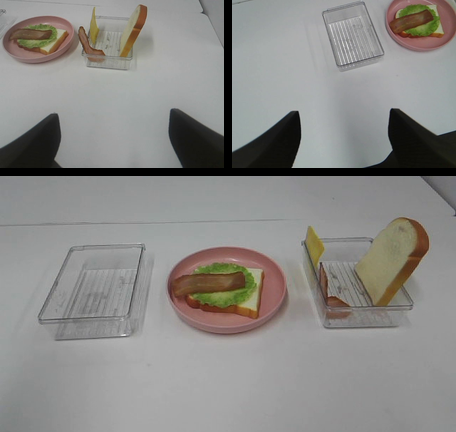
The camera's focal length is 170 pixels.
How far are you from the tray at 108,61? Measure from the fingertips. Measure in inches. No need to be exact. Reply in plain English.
Something like 13 inches.
